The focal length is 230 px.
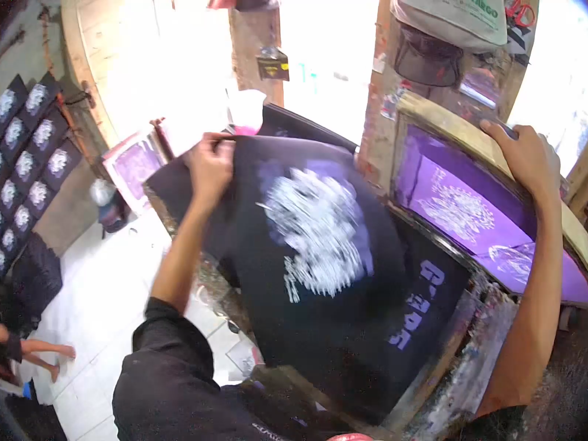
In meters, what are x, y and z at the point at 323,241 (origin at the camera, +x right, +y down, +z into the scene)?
(0.058, 0.041, 0.435)

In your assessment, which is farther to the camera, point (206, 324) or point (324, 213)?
point (206, 324)

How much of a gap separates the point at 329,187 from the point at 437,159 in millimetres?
224

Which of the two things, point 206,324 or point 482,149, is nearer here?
point 482,149

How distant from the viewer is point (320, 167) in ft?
1.55

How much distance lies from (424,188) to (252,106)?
2.314 ft

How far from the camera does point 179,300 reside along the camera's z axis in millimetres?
363

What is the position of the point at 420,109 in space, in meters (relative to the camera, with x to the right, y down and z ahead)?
(0.172, -0.152, 0.246)

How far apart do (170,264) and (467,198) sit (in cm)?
53.1

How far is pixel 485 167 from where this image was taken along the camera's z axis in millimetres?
213

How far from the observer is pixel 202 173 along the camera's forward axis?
1.210ft

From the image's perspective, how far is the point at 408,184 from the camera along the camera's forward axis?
447mm

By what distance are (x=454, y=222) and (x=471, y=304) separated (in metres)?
0.29

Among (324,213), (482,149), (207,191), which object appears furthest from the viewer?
(324,213)

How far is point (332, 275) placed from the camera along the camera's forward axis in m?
0.44

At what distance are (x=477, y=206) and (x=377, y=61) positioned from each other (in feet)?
1.66

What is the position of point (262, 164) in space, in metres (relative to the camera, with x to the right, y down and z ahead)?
(-0.063, -0.111, 0.435)

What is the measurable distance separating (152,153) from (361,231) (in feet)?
5.10

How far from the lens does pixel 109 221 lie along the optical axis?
1309mm

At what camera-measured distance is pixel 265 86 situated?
0.90 meters

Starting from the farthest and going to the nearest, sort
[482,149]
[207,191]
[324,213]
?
[324,213] > [207,191] > [482,149]

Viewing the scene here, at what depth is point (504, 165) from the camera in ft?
0.61
